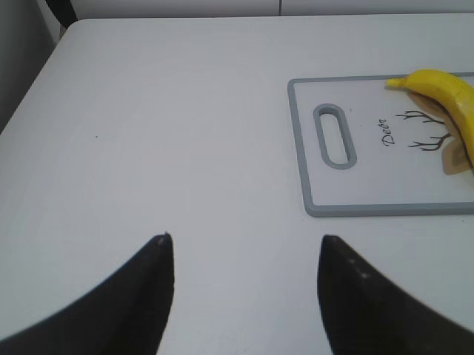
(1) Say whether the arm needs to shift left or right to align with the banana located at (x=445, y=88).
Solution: right
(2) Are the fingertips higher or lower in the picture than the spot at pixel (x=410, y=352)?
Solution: higher
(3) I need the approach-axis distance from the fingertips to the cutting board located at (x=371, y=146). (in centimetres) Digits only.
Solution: 32.1
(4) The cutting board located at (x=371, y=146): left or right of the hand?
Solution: right
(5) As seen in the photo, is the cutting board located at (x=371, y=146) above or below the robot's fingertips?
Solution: above
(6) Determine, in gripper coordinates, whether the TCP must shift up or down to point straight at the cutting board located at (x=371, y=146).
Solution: down
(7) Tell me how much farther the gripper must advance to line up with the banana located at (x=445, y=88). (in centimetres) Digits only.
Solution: 36.3
